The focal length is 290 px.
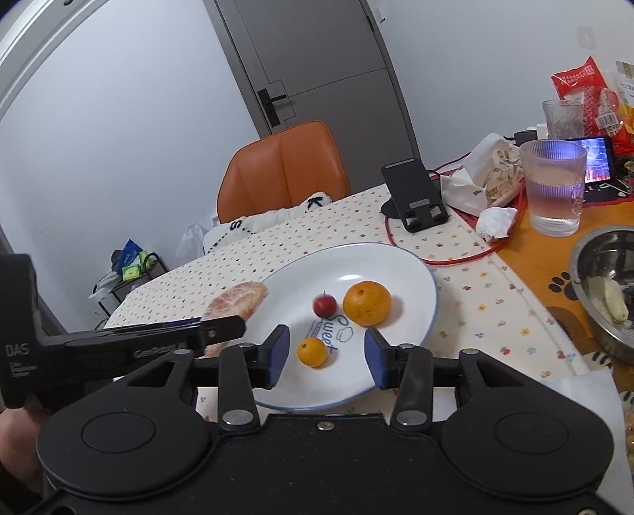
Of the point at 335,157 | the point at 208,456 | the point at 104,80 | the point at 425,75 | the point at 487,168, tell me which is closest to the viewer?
the point at 208,456

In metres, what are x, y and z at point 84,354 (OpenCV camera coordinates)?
(-0.125, 0.048, 0.109)

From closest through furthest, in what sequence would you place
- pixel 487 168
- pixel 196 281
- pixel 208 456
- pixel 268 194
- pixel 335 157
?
1. pixel 208 456
2. pixel 487 168
3. pixel 196 281
4. pixel 335 157
5. pixel 268 194

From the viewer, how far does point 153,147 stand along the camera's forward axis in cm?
152.2

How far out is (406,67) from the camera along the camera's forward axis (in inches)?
50.50

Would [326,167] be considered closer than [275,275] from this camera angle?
No

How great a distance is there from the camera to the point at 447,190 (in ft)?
1.272

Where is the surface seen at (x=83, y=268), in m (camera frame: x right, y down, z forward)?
(-1.981, 0.050, 1.818)

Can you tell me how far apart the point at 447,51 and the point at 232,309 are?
1208 millimetres

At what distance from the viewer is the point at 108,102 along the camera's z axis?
131.5 cm

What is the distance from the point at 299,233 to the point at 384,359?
0.430 metres

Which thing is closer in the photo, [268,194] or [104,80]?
[268,194]

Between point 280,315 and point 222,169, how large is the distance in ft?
5.222

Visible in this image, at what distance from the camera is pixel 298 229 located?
0.528 metres

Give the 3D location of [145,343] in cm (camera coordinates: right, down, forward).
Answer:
(-9.8, 4.4, 13.5)

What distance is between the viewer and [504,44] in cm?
56.9

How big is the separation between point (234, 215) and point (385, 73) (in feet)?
4.217

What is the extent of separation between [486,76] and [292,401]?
42.34 inches

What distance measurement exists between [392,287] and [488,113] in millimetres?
946

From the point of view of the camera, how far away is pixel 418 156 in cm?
171.7

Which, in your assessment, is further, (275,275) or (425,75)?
(425,75)

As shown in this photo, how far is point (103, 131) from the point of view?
1.397 meters

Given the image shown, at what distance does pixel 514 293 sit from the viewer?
0.225 meters
